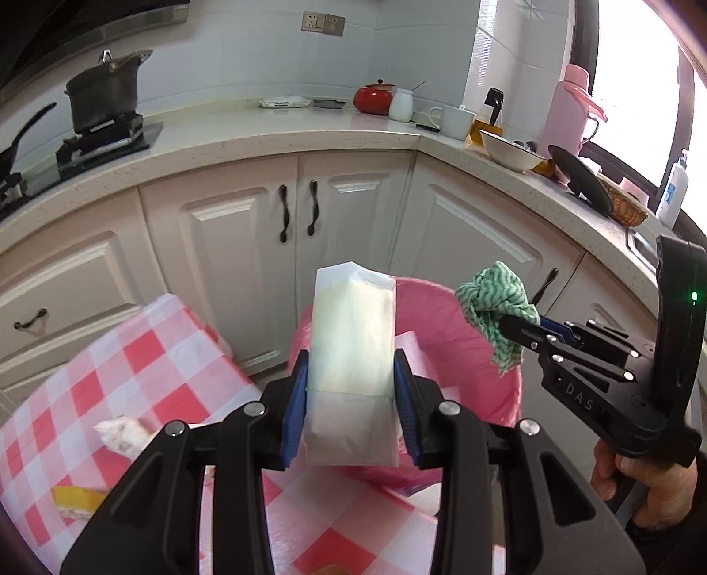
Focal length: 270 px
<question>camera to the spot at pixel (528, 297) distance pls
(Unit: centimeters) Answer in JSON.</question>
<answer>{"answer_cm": 46.6}</answer>
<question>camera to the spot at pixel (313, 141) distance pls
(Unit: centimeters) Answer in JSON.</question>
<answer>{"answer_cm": 42.3}</answer>
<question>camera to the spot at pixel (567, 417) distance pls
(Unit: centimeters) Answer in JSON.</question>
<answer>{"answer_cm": 42.0}</answer>
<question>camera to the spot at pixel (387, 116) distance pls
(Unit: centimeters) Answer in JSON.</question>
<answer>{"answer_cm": 79.1}</answer>
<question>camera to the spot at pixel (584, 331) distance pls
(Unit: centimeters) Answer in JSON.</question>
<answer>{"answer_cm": 14.8}</answer>
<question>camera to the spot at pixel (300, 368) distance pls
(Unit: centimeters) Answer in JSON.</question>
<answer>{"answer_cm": 10.3}</answer>
